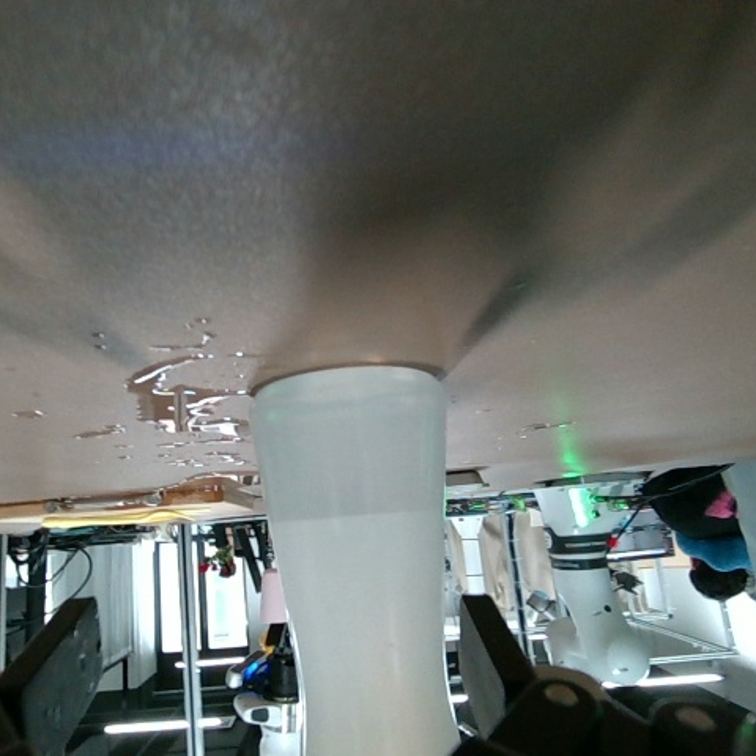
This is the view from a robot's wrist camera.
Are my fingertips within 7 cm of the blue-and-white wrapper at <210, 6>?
I can't answer that: there isn't a blue-and-white wrapper in the photo.
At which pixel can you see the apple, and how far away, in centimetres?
I'd need a view that shows the apple, and this one doesn't.
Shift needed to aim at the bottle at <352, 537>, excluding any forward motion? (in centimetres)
Along its own axes, the gripper should go toward the bottle at <352, 537> by 2.0 cm right and 0.9 cm up.
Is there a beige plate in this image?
No
